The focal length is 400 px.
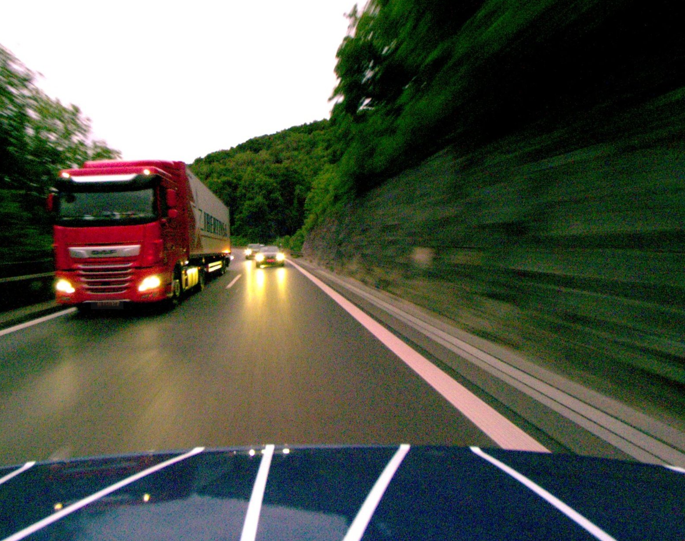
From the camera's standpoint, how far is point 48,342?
21.5 feet

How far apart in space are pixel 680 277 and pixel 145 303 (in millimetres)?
8469

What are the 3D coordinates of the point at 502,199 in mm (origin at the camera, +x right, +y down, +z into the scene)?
(2572, -1202, 7195)

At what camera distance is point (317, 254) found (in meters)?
28.5

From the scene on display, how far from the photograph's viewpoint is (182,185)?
10831 millimetres

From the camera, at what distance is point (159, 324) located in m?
8.13

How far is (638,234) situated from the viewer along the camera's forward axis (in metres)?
4.56

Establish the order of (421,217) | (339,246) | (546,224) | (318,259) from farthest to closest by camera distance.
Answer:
(318,259), (339,246), (421,217), (546,224)

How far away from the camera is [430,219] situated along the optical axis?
10.1m

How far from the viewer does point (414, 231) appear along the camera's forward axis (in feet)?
35.9

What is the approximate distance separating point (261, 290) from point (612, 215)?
1050 centimetres

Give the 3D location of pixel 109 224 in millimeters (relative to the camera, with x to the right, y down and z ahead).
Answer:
(-5156, -999, 8006)

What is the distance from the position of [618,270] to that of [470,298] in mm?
2658

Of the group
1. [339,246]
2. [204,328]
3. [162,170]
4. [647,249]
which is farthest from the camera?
[339,246]

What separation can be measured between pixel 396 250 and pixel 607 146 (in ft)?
22.1

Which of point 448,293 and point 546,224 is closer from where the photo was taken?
point 546,224

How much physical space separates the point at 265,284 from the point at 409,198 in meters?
6.59

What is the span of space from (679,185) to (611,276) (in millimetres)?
1004

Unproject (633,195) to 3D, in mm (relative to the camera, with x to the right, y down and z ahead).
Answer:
(2971, -808, 4782)

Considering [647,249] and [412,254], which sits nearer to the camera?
[647,249]

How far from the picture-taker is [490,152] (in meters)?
8.23

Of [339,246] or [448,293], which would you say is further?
[339,246]

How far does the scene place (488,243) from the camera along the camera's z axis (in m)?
7.24
